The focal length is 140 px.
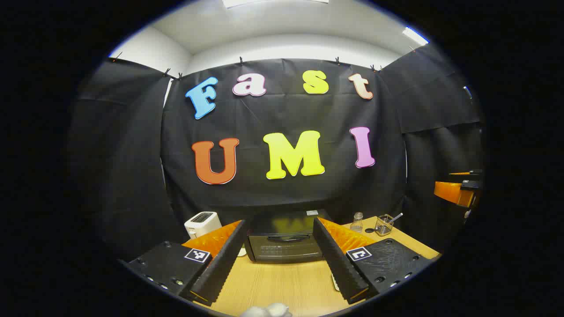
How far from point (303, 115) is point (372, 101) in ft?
1.847

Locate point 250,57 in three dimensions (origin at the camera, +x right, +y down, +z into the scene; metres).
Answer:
(-0.241, -0.938, 0.788)

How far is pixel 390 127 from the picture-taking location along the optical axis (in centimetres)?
74.3

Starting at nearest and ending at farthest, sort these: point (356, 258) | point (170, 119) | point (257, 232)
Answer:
point (356, 258) < point (257, 232) < point (170, 119)

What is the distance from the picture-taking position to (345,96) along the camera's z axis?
30.94 inches

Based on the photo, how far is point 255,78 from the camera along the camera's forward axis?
77.9cm

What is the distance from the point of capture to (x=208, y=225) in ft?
1.809

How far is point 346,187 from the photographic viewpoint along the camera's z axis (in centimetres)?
75.4

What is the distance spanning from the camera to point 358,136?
2.526ft

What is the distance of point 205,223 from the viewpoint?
538 millimetres

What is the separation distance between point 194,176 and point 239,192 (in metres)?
0.306

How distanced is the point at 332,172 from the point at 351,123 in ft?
1.266

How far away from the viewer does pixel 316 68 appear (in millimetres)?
794

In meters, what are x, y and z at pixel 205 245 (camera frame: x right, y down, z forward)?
(-0.058, 0.073, 0.078)

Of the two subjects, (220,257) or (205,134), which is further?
(205,134)

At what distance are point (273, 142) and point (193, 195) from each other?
0.611 m

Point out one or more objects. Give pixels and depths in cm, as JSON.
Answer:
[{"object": "oven", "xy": [284, 242], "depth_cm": 37.8}]
